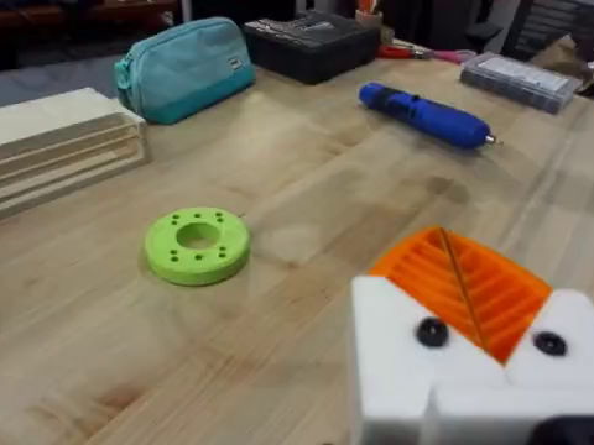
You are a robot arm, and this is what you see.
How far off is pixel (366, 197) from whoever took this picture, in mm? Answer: Maybe 506 millimetres.
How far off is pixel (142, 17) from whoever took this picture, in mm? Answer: Maybe 1499 millimetres.
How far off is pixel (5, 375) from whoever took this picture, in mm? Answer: Maybe 309 millimetres.
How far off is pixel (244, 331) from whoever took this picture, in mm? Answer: Maybe 347 millimetres.
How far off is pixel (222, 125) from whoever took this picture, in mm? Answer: Maybe 618 millimetres.
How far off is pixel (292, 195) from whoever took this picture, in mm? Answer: Maybe 496 millimetres.
